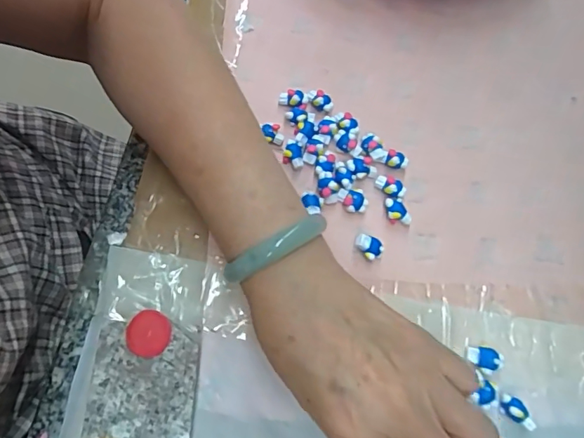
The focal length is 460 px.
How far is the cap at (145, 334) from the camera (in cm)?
27.4
